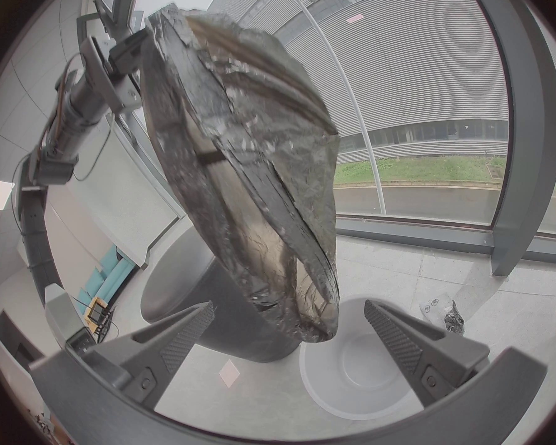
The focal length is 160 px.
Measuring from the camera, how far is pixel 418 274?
406mm

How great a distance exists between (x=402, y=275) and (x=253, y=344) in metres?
0.50

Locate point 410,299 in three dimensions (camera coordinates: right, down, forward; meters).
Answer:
(0.404, 0.237, 0.374)

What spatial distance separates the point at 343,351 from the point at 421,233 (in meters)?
0.47

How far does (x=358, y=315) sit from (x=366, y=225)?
0.41 meters

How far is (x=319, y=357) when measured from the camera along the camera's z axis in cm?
27.4

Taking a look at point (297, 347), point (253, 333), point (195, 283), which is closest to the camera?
point (195, 283)

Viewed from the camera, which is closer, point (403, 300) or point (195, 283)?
point (195, 283)

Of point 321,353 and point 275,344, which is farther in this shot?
point 275,344

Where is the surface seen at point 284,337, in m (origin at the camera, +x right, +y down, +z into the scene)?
(0.015, 0.317, 0.390)

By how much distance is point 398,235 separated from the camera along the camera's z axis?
0.51 m

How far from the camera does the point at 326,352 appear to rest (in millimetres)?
300

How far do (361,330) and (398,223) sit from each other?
0.42 m

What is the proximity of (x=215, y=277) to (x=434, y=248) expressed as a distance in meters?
0.68

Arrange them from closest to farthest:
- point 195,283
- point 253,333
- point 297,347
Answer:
point 195,283
point 253,333
point 297,347

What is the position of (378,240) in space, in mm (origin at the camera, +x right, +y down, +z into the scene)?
(408, 73, 590)

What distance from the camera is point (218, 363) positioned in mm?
534

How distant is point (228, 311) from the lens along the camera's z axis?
270 millimetres

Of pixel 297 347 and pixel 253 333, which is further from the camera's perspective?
pixel 297 347

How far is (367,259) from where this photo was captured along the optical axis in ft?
1.85

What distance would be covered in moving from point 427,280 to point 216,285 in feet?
1.95

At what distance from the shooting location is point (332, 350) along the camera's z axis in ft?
1.05

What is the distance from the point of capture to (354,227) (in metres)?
0.66
